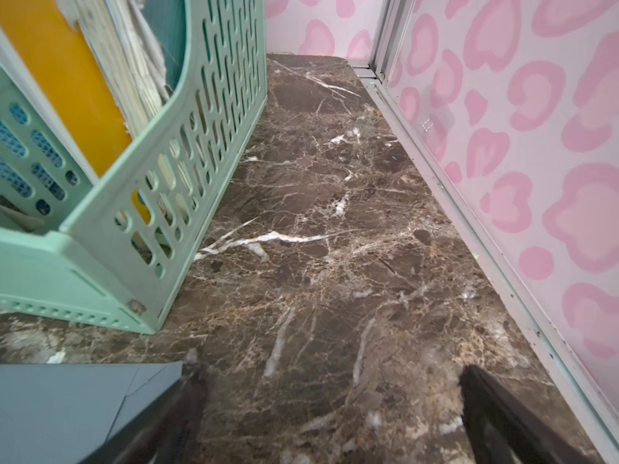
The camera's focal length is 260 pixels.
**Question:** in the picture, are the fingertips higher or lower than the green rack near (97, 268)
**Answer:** Lower.

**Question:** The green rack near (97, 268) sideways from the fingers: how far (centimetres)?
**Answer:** 9.7 cm left.

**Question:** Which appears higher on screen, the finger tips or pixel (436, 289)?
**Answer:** Pixel (436, 289).

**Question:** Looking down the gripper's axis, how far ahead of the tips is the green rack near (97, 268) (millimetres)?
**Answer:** Around 25 mm.

